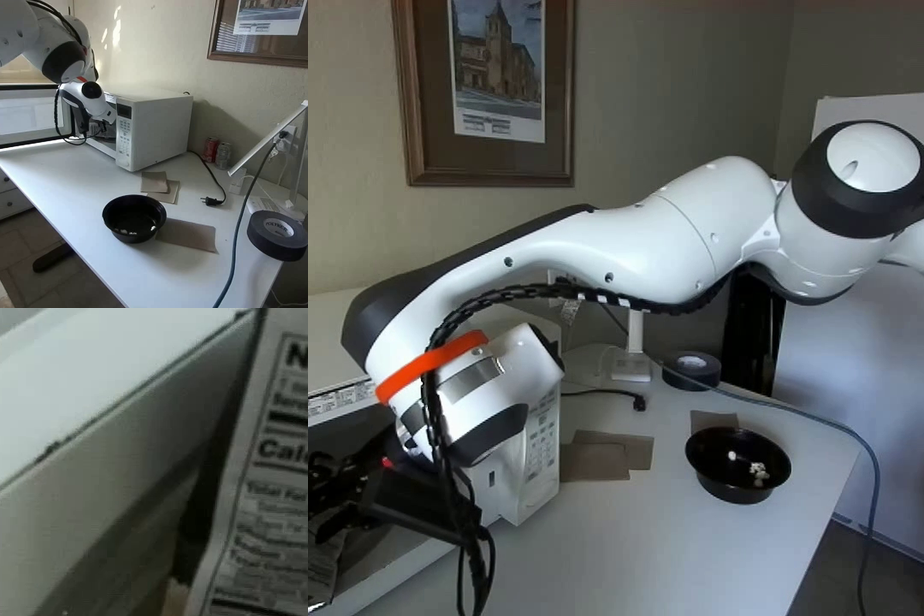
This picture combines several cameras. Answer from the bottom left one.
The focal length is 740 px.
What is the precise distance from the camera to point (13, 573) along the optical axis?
0.159 metres

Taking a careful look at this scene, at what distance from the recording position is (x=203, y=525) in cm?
15.8

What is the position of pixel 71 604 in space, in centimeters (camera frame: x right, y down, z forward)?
(-1.9, 3.3, 17.4)

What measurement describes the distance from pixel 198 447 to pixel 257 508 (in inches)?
1.18

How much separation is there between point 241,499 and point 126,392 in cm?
3.2

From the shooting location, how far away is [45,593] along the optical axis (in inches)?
6.56

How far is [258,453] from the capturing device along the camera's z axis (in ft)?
0.484

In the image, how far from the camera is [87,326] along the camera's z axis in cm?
17.4

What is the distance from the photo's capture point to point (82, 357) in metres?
0.168

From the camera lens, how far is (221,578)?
163mm

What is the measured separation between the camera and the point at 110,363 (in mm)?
165

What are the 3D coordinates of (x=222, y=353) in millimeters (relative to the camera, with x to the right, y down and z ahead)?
(16, -24, 170)

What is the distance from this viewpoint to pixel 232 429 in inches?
5.77

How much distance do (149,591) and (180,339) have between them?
0.065m

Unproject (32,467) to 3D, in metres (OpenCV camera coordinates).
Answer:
(-0.023, 0.002, 0.151)
